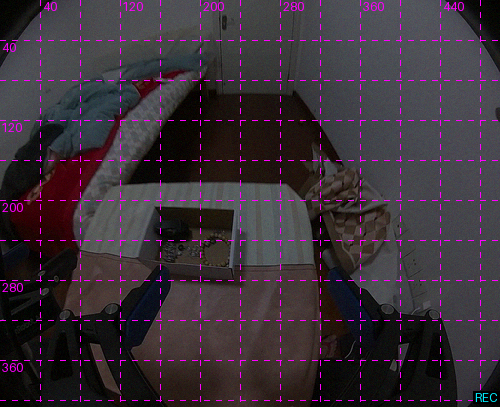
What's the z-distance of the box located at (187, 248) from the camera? 383 mm
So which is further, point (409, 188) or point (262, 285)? point (409, 188)
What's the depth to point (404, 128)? 522 mm
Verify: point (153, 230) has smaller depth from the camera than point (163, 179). yes
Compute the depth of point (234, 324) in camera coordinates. 299 mm
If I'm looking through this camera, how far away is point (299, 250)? 385 mm
